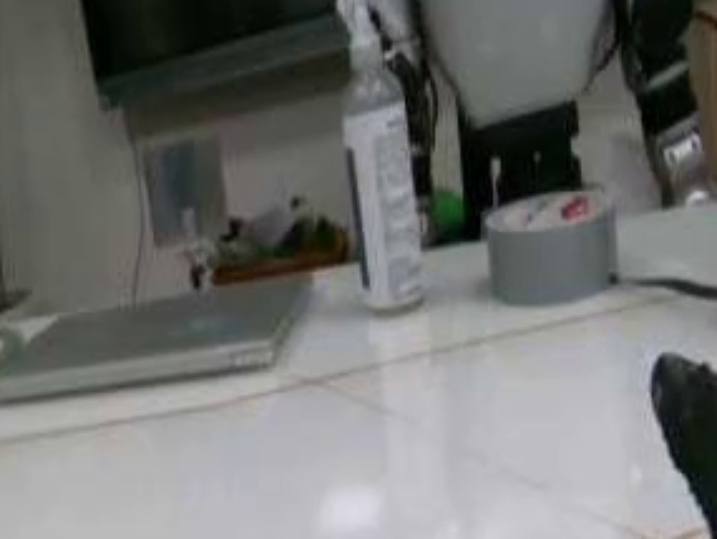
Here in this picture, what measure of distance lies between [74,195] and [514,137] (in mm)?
2011

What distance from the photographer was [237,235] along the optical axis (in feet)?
7.50

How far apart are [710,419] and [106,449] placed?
54.9cm

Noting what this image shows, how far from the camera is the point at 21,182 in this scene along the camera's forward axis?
2.66 m

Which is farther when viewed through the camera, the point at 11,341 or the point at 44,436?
the point at 11,341

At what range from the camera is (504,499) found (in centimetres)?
45.5

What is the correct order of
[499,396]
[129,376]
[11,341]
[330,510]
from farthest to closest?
[11,341]
[129,376]
[499,396]
[330,510]

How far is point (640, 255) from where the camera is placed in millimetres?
744

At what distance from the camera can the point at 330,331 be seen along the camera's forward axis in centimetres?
73.6

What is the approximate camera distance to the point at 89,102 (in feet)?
8.42

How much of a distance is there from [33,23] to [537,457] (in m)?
2.44

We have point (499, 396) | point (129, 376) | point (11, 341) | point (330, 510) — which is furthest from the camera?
point (11, 341)

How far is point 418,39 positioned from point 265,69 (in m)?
1.40

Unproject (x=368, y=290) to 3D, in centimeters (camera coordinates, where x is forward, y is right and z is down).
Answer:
(74.3, 0.6, 1.5)

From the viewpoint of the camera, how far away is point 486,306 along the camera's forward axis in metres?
0.71

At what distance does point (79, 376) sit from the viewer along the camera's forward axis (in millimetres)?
713

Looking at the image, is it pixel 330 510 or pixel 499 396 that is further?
pixel 499 396

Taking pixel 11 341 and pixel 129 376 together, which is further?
pixel 11 341

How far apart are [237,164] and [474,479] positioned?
2.14 meters

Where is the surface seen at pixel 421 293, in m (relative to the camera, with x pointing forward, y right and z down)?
(0.748, 0.052, 0.017)

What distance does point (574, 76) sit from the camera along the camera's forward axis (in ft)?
3.04

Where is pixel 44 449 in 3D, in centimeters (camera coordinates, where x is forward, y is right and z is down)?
(62.3, -25.3, 10.8)

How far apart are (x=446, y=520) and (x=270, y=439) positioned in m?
0.16
